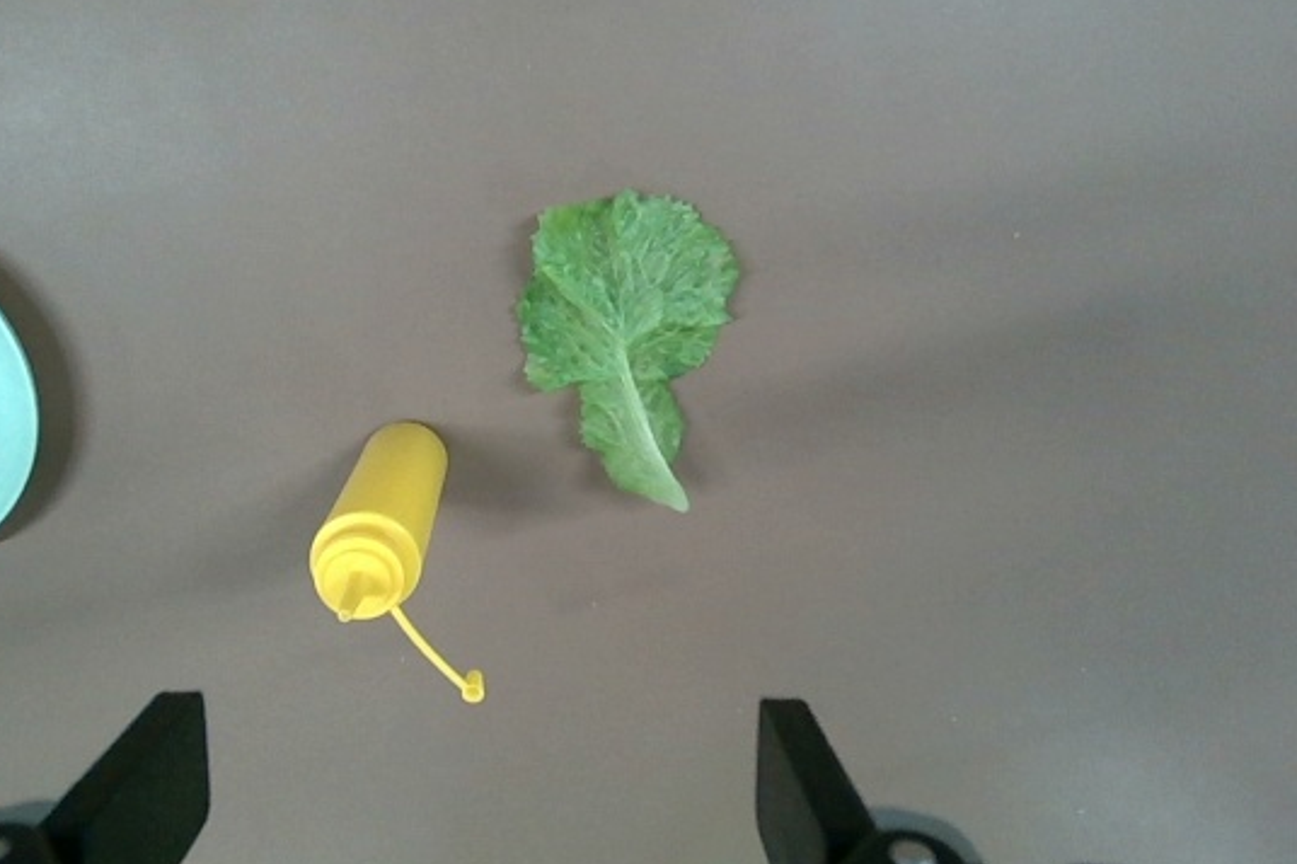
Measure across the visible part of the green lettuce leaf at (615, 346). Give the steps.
Real span ~ 14.0 cm
Edges: (592, 447), (650, 197)
Span in pixels = sqrt((650 - 592)**2 + (447 - 197)**2) = 257 px
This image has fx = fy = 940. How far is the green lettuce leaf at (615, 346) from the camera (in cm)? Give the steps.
Depth = focal length * real span / span in pixels = 940 * 14.0 / 257 = 51.2 cm
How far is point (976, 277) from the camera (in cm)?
51.3
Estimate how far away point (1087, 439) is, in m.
0.540
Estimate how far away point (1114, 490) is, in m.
0.549
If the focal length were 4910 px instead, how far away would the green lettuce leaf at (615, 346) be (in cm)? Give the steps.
Depth = focal length * real span / span in pixels = 4910 * 14.0 / 257 = 267.5 cm
